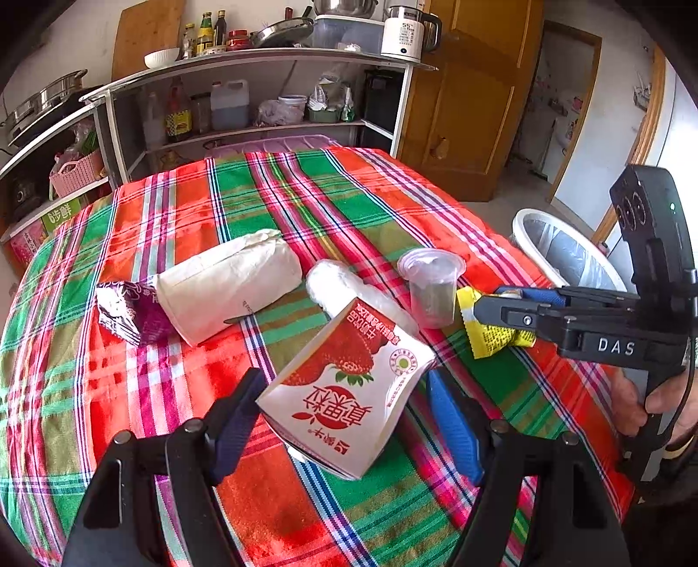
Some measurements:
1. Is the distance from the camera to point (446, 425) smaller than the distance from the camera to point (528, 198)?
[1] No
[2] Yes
[2] Yes
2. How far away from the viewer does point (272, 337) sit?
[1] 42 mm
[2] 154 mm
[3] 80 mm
[2] 154 mm
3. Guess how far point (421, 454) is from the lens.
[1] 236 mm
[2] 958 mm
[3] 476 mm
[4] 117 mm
[4] 117 mm
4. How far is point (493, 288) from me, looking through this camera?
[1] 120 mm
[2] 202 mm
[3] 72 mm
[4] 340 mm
[2] 202 mm
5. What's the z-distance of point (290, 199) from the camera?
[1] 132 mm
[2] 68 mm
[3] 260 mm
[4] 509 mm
[3] 260 mm
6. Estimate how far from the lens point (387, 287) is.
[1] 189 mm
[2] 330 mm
[1] 189 mm
